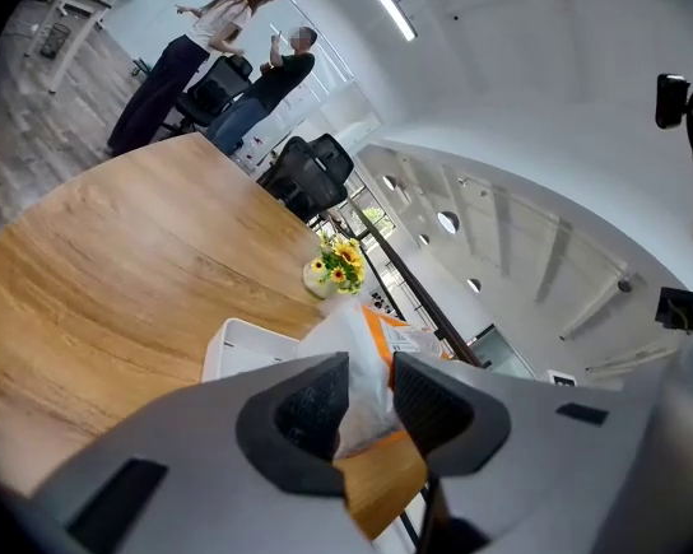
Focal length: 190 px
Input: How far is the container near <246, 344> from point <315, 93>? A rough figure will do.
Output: 3.7 m
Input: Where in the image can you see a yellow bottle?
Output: There isn't a yellow bottle in this view.
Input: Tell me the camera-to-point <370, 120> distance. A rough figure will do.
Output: 3.0 m
